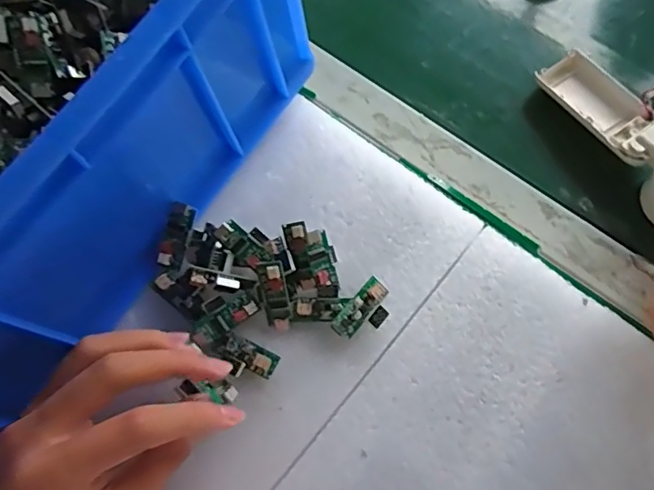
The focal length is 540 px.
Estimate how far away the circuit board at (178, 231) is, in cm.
31.4
